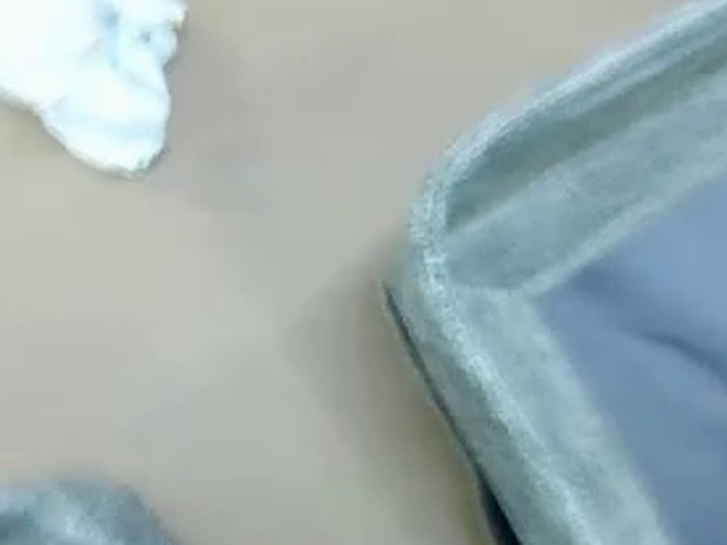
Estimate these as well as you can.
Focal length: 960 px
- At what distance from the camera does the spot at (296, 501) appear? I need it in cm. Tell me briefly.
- From the viewpoint of this photo, the spot at (296, 501) is 27.3 cm away.
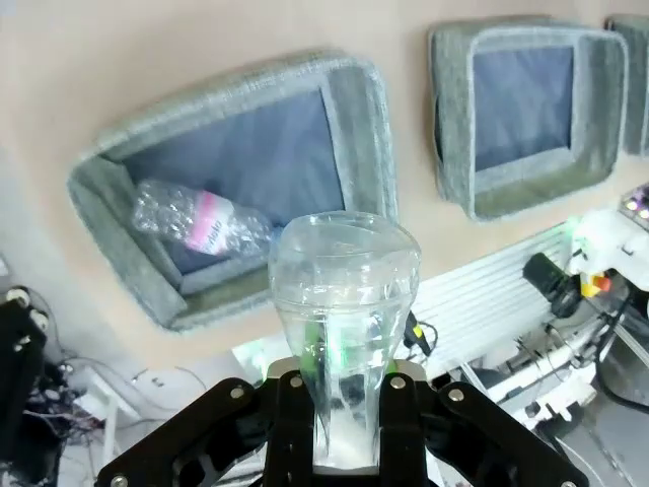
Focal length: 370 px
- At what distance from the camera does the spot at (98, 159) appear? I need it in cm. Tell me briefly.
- From the viewpoint of this photo, the spot at (98, 159) is 30.2 cm away.
